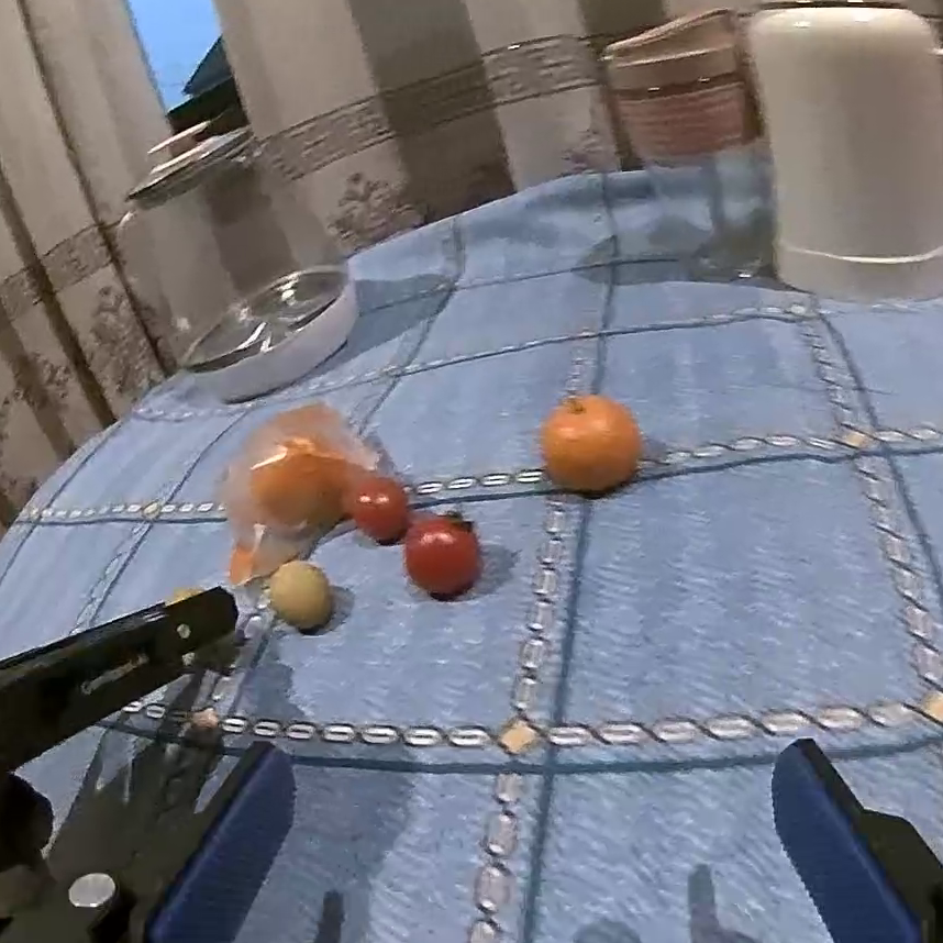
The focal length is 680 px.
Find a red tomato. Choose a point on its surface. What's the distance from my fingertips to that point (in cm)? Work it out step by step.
Where the fingertips would meet: at (531, 755), depth ≈ 12.9 cm
Red tomato: at (439, 545), depth ≈ 24.7 cm
Ahead = object depth - fingertip depth = 24.7 - 12.9 = 11.8 cm
Right of the fingertips ≈ -3.3 cm
Down from the fingertips ≈ -4.5 cm
Distance = √(ahead² + right² + down²) = √(11.8² + (-3.3)² + (-4.5)²) = 13.1 cm
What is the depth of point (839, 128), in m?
0.287
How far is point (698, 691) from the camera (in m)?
0.196
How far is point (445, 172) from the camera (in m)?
0.571
